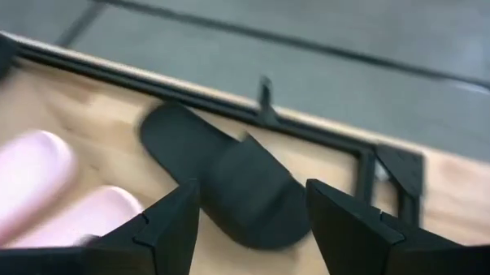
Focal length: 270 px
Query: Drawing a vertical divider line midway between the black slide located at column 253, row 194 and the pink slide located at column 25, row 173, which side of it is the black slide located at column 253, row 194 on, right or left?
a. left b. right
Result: b
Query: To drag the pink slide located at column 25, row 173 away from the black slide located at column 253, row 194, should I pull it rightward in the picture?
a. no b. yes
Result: a
